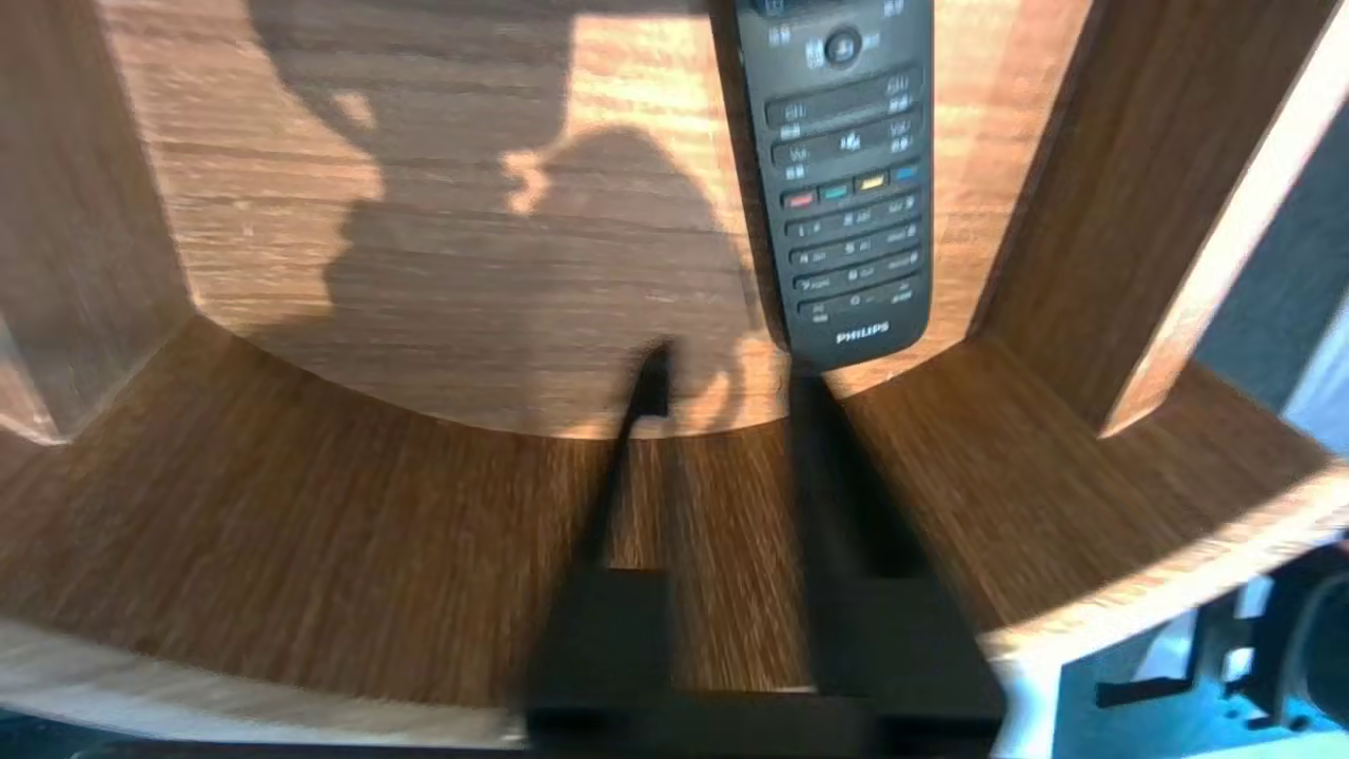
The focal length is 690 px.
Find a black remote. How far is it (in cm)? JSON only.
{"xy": [836, 54], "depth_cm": 16.9}
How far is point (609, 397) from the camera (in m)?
0.24
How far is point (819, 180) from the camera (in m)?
0.19
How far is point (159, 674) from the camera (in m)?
0.13
